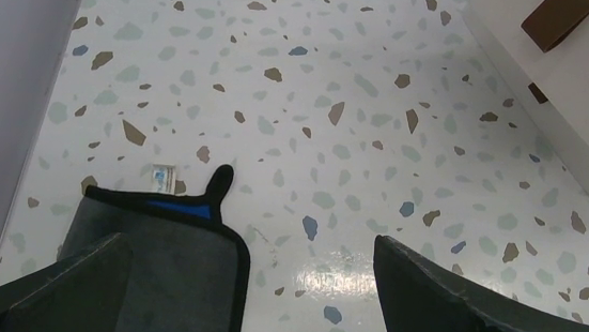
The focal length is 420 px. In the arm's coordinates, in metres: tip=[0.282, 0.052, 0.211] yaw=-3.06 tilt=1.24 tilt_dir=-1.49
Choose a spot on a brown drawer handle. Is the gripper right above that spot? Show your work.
Brown drawer handle: pixel (564, 9)
Going straight down, the gripper lands at: (254, 301)
Error right in the picture ≈ 0.154 m
Error up in the picture ≈ 0.122 m
Picture right, in the arm's axes = (cos(yaw), sin(yaw)) = (cos(-3.06), sin(-3.06)) = (-0.997, -0.082)
Picture up, in the arm's axes = (-sin(yaw), cos(yaw)) = (0.082, -0.997)
Move = error right * picture right + error up * picture up = 0.154 * (-0.997, -0.082) + 0.122 * (0.082, -0.997) = (-0.144, -0.134) m
New position = tip + move = (0.282, 0.052) + (-0.144, -0.134) = (0.138, -0.082) m
Distance to move = sqrt((-0.144)^2 + (-0.134)^2) = 0.197 m
Lined up (within 0.02 m)? 0.197 >= 0.02, so no
